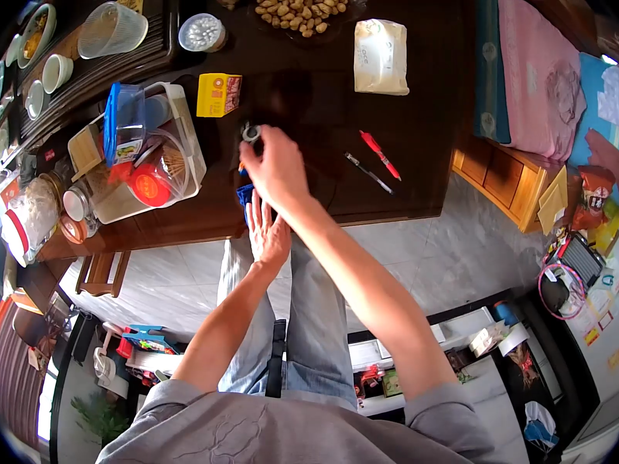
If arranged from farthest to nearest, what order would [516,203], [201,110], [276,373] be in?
[516,203]
[276,373]
[201,110]

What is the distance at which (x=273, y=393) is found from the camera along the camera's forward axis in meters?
0.38

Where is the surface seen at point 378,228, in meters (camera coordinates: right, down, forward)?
(0.383, -0.020, 1.288)

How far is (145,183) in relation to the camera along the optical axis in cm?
33.2

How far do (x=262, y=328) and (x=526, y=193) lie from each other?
945 mm

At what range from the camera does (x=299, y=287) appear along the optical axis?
65.2 centimetres

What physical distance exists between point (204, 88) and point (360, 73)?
0.25 m

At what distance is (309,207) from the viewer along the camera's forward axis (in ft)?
1.00

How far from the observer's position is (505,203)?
67.9 cm

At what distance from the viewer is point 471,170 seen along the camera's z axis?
0.87 meters

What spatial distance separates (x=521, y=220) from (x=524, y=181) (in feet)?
0.48

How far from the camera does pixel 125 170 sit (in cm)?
30.6

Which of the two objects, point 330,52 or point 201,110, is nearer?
point 201,110

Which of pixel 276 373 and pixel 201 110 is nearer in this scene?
pixel 201 110

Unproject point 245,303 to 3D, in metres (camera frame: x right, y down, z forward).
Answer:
(-0.115, 0.127, 0.402)

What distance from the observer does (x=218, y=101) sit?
278 mm

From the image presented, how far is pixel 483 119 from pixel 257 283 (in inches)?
37.75

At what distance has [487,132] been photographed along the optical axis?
0.67 meters

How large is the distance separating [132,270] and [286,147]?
1751 mm

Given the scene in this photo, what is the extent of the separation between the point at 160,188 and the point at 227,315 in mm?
239

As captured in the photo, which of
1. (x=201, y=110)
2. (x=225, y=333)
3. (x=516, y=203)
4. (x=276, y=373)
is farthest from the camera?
(x=516, y=203)

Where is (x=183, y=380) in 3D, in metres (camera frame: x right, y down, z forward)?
(-0.170, 0.196, 0.239)
